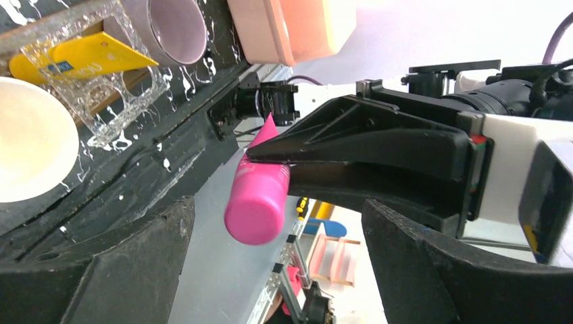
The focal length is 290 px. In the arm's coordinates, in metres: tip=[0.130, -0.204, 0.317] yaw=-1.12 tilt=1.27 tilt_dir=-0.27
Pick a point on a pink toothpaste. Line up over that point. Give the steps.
Pink toothpaste: pixel (255, 206)
Going straight down, the gripper lands at: (276, 199)
Offset right in the image ≈ -0.019 m
Offset up in the image ≈ 0.000 m
Image right, in the arm's axes = (cos(yaw), sin(yaw)) = (cos(-1.12), sin(-1.12)) = (0.436, -0.900)
Image up, in the arm's axes = (-sin(yaw), cos(yaw)) = (0.900, 0.436)
Move = offset right * image right + offset up * image up = -0.019 * (0.436, -0.900) + 0.000 * (0.900, 0.436) = (-0.008, 0.017) m
Target = tip + move = (0.130, -0.204) + (-0.008, 0.017) = (0.122, -0.187) m
Distance to move = sqrt((-0.008)^2 + 0.017^2) = 0.019 m
Lined up already (within 0.02 m)? 0.019 < 0.02, so yes
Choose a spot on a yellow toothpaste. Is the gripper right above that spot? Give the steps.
Yellow toothpaste: pixel (92, 55)
Going straight down, the gripper lands at: (276, 199)
Offset right in the image ≈ 0.007 m, ignoring height (the point only appears left of the landing spot because of the viewpoint)
Offset up in the image ≈ 0.093 m
Image right, in the arm's axes = (cos(yaw), sin(yaw)) = (cos(-1.12), sin(-1.12)) = (0.436, -0.900)
Image up, in the arm's axes = (-sin(yaw), cos(yaw)) = (0.900, 0.436)
Move = offset right * image right + offset up * image up = 0.007 * (0.436, -0.900) + 0.093 * (0.900, 0.436) = (0.087, 0.034) m
Target = tip + move = (0.130, -0.204) + (0.087, 0.034) = (0.217, -0.170) m
Distance to move = sqrt(0.087^2 + 0.034^2) = 0.093 m
Lined up (within 0.02 m)? 0.093 >= 0.02, so no
